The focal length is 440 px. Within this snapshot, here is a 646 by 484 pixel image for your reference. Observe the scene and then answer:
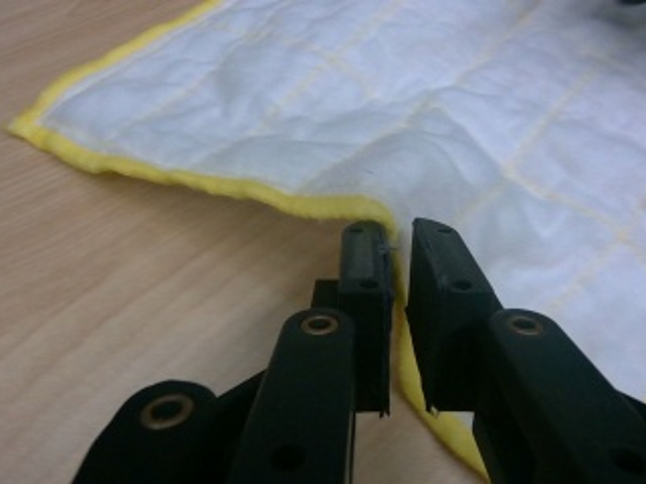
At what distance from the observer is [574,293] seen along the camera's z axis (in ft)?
0.46

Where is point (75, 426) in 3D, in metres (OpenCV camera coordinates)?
(-0.069, 0.052, 0.127)

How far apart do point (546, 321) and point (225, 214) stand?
4.68 inches

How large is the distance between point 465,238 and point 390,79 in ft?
0.29

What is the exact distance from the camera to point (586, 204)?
0.16 meters

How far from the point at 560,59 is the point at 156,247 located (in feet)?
0.65

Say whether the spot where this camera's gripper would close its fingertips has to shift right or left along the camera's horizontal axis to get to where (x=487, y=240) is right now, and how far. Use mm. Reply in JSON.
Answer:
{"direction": "right", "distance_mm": 37}

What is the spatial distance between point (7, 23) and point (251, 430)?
258 mm

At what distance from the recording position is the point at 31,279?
0.15 meters

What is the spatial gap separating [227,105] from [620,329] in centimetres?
16.7

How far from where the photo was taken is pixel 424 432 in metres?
0.12

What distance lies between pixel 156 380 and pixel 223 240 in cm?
4.9

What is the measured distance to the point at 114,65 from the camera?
203mm

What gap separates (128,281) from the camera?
5.87 inches

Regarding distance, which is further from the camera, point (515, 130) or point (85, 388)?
point (515, 130)

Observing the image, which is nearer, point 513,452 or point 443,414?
point 513,452

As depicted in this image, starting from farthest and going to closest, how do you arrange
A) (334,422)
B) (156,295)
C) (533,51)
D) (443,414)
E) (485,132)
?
(533,51)
(485,132)
(156,295)
(443,414)
(334,422)

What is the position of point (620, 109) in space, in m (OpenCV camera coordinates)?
(0.131, -0.058, 0.182)

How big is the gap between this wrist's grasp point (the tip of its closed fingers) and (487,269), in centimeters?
4.5

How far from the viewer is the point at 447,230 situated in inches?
3.81

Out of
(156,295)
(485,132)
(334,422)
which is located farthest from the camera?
(485,132)

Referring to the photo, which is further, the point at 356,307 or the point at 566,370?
the point at 356,307

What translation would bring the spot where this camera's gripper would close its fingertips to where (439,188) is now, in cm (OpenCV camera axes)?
(2.1, -2.6, 3.4)

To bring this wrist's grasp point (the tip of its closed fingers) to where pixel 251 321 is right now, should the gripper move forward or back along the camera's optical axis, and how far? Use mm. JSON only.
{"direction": "forward", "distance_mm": 28}

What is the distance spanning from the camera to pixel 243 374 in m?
0.13

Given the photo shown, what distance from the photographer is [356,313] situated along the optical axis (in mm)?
78

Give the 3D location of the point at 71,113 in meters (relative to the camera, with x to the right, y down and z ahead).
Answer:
(-0.101, -0.052, 0.184)
